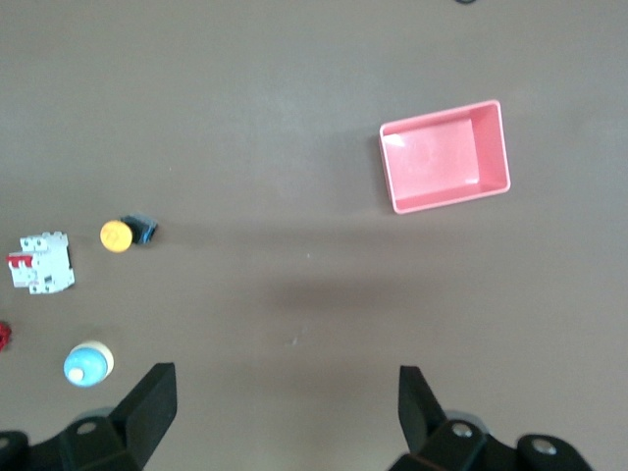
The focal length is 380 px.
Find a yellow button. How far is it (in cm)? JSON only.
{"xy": [116, 235], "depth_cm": 47.1}
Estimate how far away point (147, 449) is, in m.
0.125
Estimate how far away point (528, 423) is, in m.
0.591
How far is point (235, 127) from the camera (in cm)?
52.0
